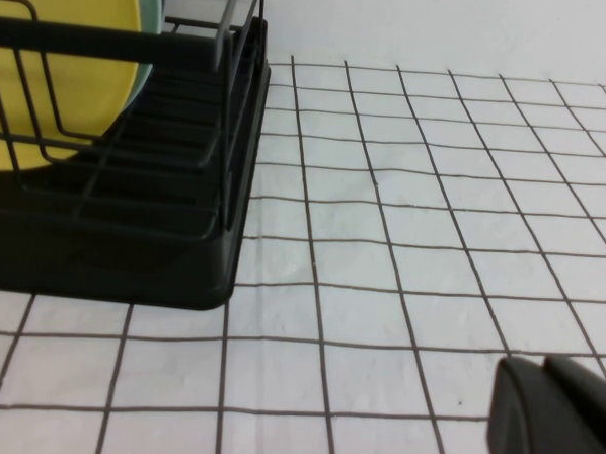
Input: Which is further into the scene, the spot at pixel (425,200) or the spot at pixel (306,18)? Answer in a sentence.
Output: Of the pair the spot at pixel (425,200) and the spot at pixel (306,18), the one farther out is the spot at pixel (306,18).
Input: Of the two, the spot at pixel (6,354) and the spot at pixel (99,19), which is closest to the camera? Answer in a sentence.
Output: Between the spot at pixel (6,354) and the spot at pixel (99,19), the lens is nearest to the spot at pixel (6,354).
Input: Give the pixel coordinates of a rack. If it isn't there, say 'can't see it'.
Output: (125,234)
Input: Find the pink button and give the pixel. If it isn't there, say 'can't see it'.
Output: can't see it
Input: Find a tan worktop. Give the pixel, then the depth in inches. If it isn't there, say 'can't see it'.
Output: can't see it
